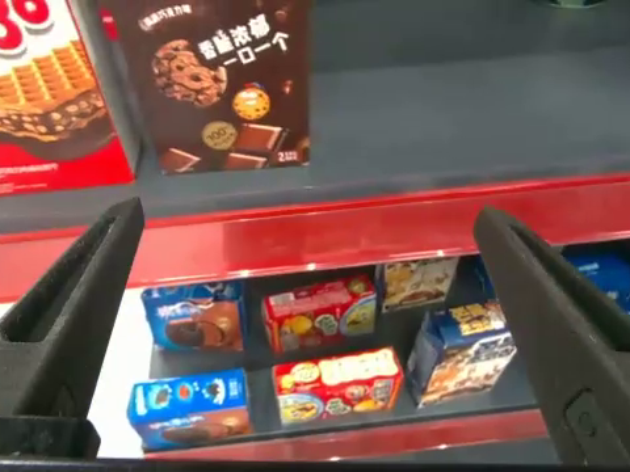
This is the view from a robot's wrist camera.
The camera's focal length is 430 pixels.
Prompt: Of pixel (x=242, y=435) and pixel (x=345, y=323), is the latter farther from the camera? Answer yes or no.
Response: Yes

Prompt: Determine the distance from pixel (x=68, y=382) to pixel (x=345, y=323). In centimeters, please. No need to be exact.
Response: Approx. 55 cm

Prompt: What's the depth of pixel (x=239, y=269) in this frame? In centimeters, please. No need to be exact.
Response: Approx. 25 cm

